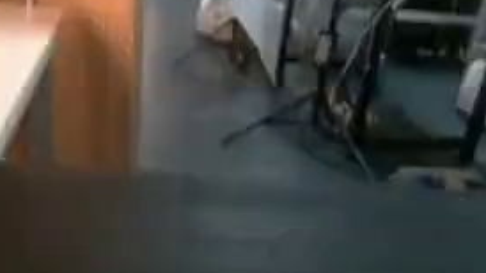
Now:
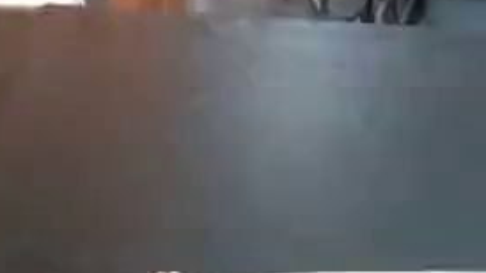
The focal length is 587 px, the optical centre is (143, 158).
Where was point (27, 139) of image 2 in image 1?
out of view
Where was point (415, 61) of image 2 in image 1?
[357, 235]
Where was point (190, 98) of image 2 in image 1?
out of view
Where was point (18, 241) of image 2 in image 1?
out of view
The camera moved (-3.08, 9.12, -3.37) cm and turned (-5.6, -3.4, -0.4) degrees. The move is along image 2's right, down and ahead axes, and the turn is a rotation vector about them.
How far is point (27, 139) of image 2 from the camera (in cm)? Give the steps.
Same point in image 1: out of view, so can't triangulate
Depth by eye ≈ 34.4 cm
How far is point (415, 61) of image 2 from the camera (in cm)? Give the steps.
Same point in image 1: (357, 235)
Lens distortion: small
Corrected for the turn = (357, 235) rotated by (5.6, 3.4, 0.4) degrees = (395, 180)
Disparity in y = 180 - 61 = 119 px
Pixels from centre = 180 - 158 = 22 px
Depth = (focal length * move down - pixels from centre * move ahead) / disparity = (587 * 9.12 - 22 * (-3.37)) / 119 = (5353.44 - (-74.14)) / 119 = 5427.58 / 119 = 45.6 cm
